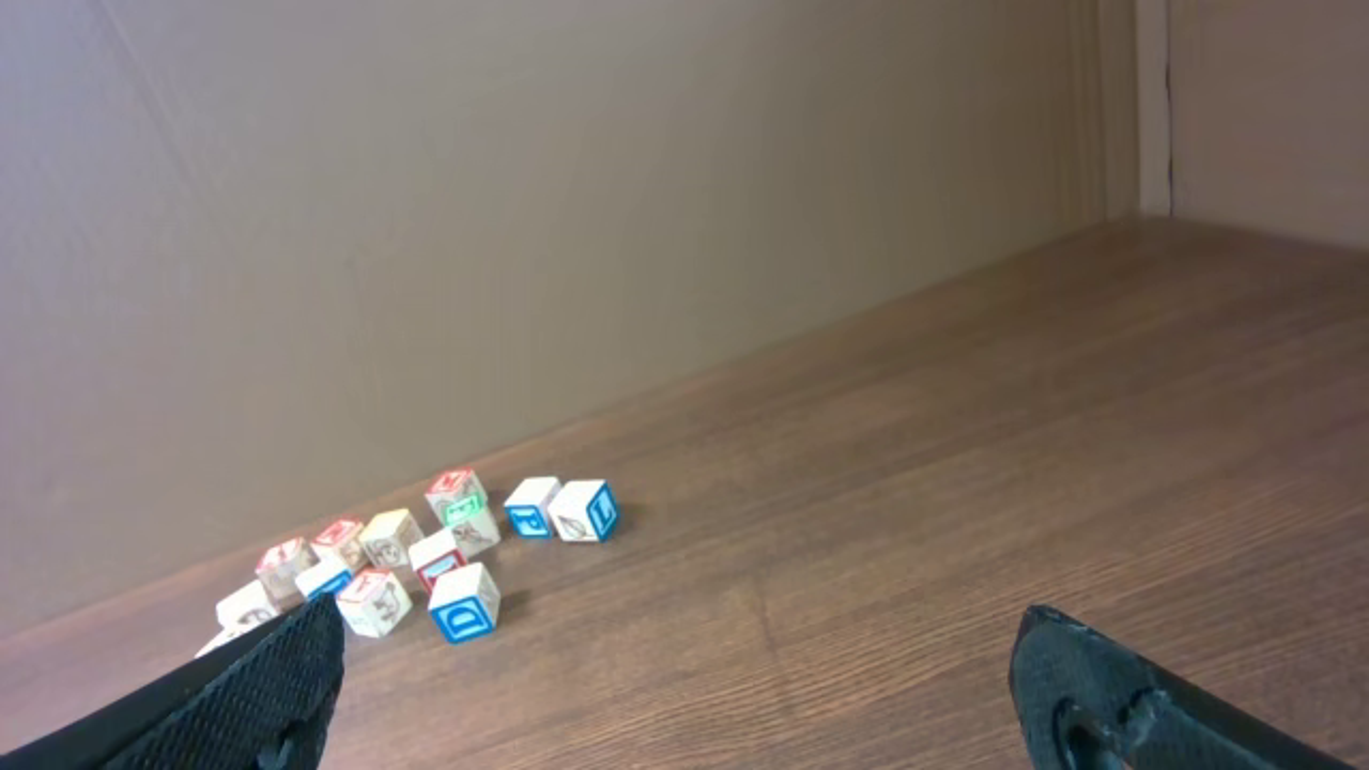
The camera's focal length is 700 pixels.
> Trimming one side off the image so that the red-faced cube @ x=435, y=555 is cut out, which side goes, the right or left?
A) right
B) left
B
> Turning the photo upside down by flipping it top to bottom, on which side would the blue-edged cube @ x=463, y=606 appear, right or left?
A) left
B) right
A
